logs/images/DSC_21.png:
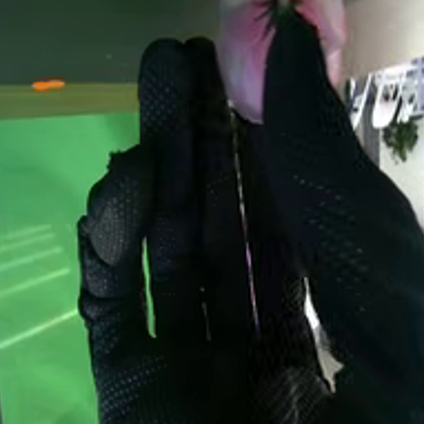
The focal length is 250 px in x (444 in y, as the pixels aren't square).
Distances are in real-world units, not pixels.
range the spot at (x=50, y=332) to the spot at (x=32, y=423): 216 mm
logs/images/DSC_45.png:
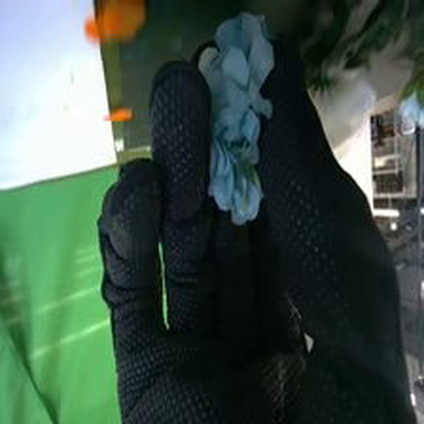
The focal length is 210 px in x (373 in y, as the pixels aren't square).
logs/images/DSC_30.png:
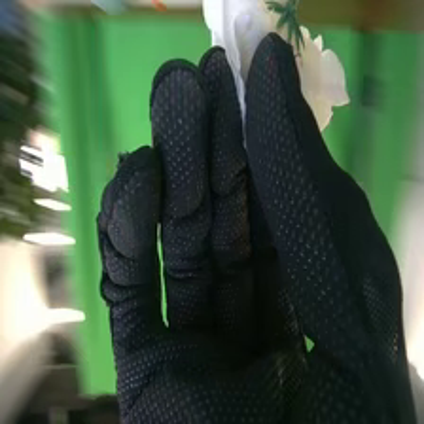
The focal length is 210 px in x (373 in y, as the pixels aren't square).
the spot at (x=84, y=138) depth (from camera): 1085 mm
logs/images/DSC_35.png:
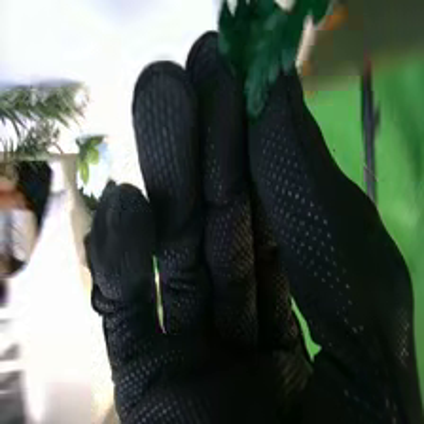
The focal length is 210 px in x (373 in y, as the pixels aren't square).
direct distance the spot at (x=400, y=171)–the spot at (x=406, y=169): 28 mm
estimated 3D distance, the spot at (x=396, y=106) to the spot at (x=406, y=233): 395 mm
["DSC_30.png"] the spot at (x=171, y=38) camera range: 1096 mm
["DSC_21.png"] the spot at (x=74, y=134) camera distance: 999 mm
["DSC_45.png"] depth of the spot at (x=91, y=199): 1133 mm
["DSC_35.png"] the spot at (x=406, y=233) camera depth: 1166 mm
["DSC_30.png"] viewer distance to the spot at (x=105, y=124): 1102 mm
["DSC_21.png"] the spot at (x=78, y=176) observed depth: 1026 mm
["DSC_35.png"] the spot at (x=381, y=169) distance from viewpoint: 1150 mm
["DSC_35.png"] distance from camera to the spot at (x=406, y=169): 1137 mm
